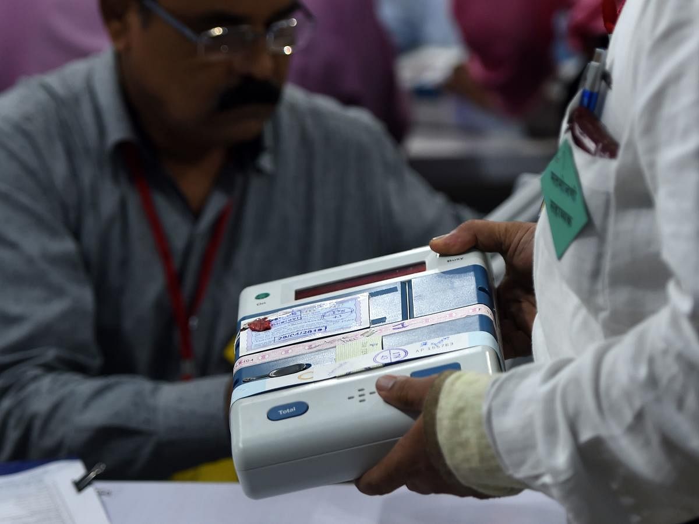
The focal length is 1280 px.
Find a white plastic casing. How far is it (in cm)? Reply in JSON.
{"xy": [331, 403], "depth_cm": 104.6}
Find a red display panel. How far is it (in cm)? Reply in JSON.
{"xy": [360, 281], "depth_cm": 117.7}
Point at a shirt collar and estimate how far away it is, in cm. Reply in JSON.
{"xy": [125, 124], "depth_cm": 159.3}
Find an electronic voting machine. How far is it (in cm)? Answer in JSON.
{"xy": [345, 361], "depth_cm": 107.2}
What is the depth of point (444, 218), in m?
1.784
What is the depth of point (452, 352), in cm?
104.7
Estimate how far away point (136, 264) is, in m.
1.608
